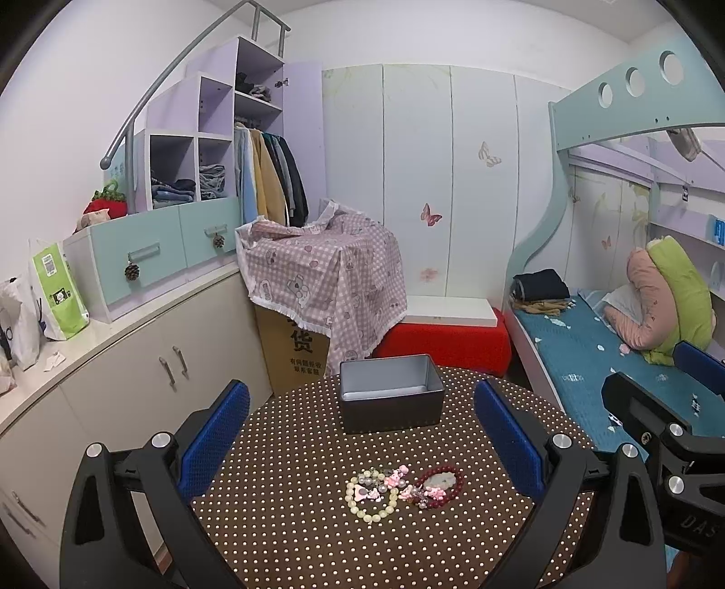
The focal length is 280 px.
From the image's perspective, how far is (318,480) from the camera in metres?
0.30

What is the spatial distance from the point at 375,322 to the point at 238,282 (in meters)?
0.64

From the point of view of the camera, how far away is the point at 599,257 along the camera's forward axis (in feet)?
4.33

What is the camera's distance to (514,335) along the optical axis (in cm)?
135.3

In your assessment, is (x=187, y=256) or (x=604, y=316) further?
(x=604, y=316)

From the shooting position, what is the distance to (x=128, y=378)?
555 millimetres

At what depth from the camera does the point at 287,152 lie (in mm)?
1364

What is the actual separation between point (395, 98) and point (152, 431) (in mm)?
1911

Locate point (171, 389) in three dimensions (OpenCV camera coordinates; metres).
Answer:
(-0.612, 0.274, 0.712)

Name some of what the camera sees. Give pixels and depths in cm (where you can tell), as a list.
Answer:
- open gray tin box (391, 393)
- polka-dot tabletop (290, 535): 22.1 cm

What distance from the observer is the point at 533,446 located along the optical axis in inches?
2.49

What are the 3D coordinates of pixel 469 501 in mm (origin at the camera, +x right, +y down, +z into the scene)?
(125, 232, 252)

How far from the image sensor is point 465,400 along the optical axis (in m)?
0.42

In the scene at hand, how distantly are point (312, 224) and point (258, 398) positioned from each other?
0.96 metres

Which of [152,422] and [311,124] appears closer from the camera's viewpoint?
[152,422]

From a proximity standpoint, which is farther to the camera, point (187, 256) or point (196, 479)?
point (187, 256)

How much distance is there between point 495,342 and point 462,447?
117.9cm

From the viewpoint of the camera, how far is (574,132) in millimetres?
904
